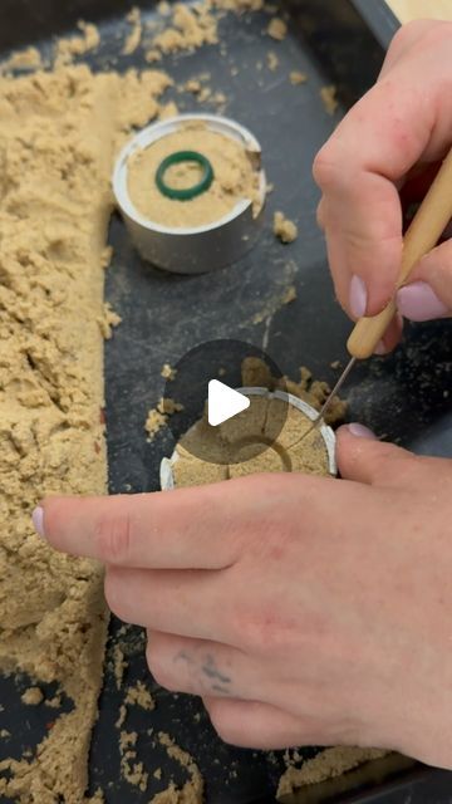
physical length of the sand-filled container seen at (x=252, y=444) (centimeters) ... 6.0
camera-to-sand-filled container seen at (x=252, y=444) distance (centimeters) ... 41.7
